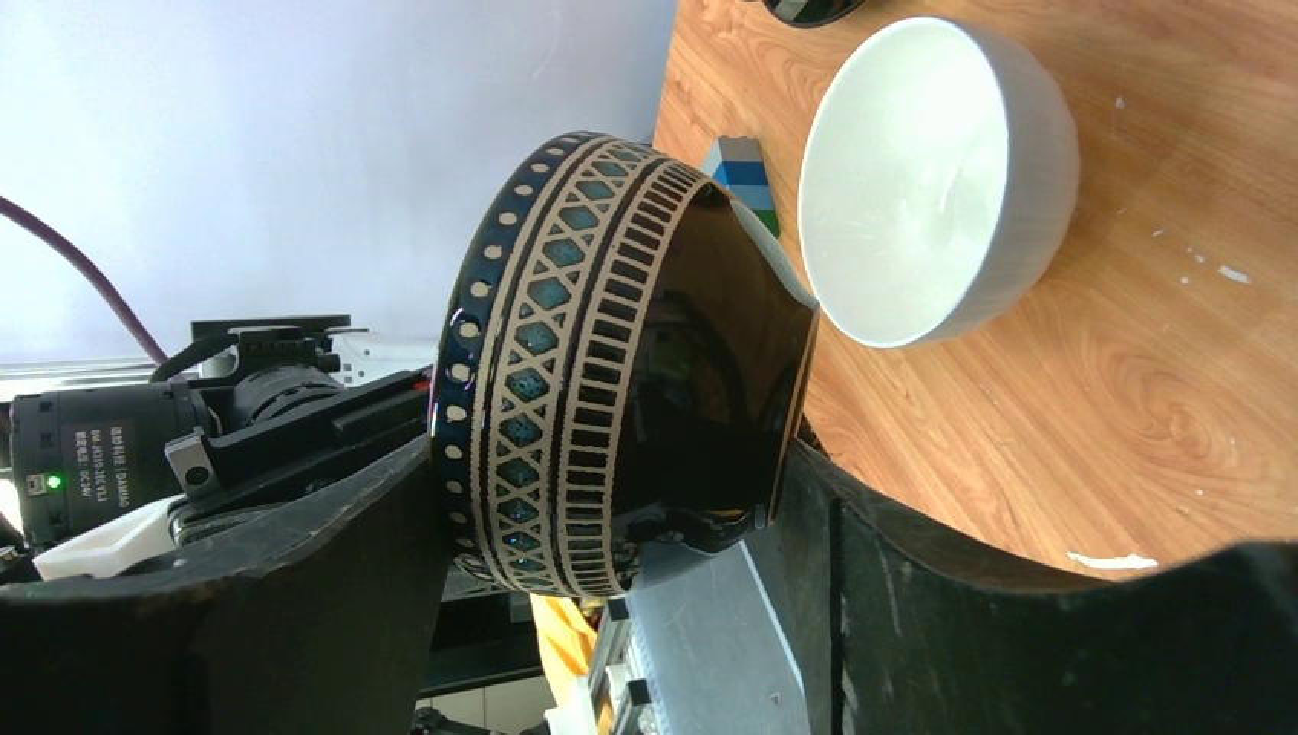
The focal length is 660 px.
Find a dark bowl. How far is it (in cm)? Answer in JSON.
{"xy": [628, 336], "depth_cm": 11.5}
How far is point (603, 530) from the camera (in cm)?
12.5
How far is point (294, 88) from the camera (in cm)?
61.0
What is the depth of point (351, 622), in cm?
9.3
